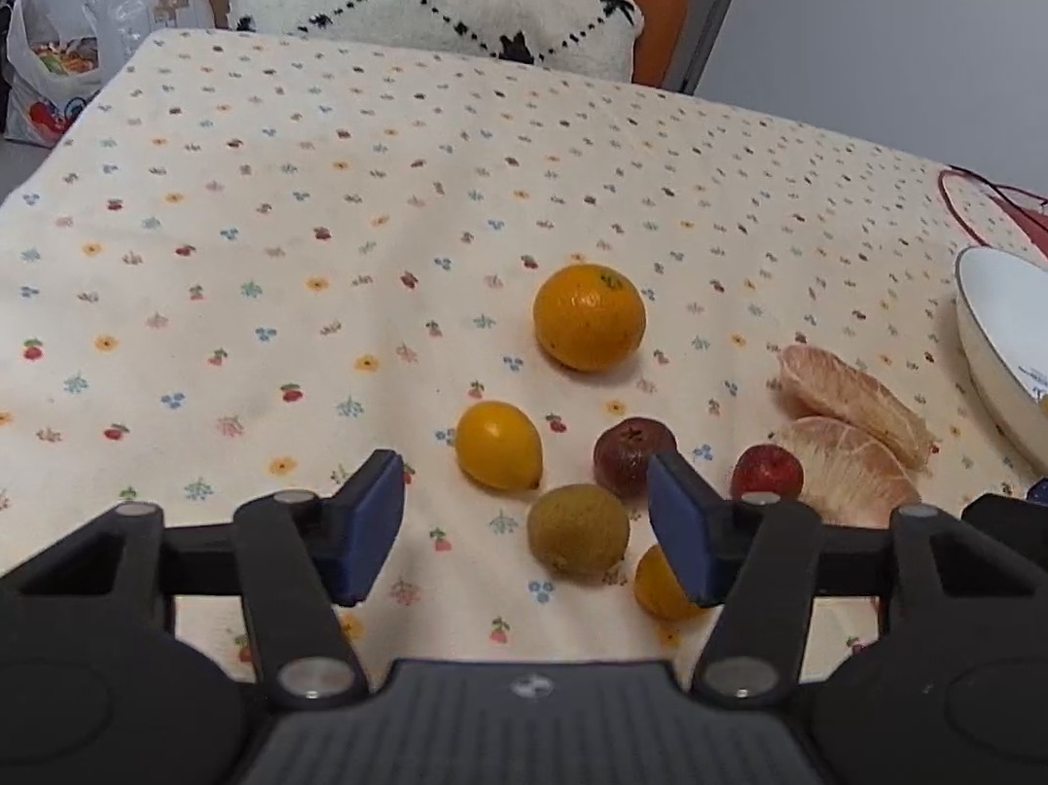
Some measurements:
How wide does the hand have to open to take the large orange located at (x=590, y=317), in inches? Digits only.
1.5
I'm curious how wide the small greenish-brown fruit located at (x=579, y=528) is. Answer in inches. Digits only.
1.1
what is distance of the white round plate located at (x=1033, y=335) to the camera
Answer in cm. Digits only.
37.7
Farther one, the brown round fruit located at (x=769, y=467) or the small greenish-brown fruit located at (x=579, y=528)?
brown round fruit
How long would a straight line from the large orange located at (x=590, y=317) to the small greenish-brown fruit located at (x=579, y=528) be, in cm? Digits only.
8.2
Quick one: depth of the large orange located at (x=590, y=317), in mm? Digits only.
246
